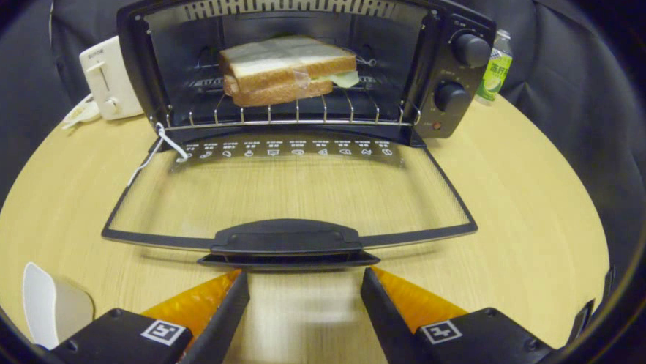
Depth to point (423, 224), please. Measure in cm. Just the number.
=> 18.1
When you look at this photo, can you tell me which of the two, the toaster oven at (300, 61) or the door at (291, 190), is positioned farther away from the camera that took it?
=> door
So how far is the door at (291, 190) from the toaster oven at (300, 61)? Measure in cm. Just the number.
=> 12.2
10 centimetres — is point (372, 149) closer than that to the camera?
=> no
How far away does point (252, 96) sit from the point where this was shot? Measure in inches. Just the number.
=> 6.3
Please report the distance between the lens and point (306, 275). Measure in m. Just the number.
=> 0.153
